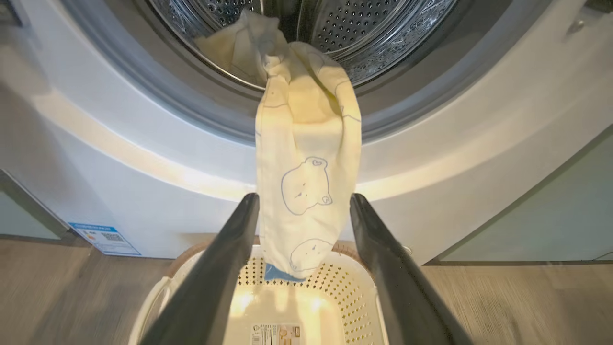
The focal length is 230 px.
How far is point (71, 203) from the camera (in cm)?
27.7
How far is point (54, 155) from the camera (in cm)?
21.6
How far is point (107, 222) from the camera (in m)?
0.312
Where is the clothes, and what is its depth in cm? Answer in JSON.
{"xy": [306, 168], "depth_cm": 23.5}
